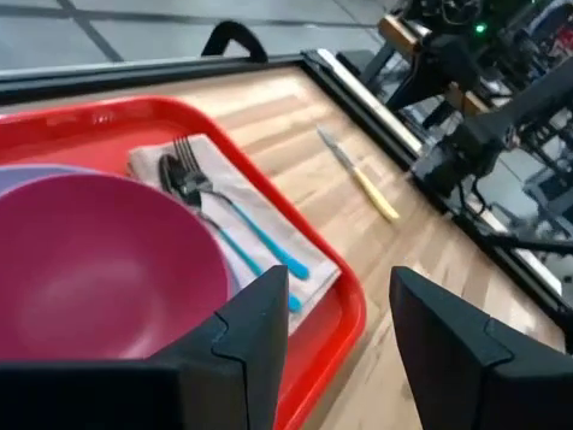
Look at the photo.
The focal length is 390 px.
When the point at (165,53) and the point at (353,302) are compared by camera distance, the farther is the point at (165,53).
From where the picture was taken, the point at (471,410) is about 6 centimetres away.
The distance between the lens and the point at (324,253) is 46 centimetres.
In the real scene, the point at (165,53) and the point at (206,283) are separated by 218 centimetres, point to point.
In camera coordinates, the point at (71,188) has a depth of 26 centimetres.
